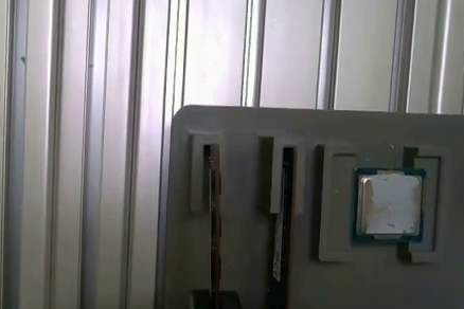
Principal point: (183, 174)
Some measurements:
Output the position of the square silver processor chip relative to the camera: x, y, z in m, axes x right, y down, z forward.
(0.097, 0.010, 0.198)
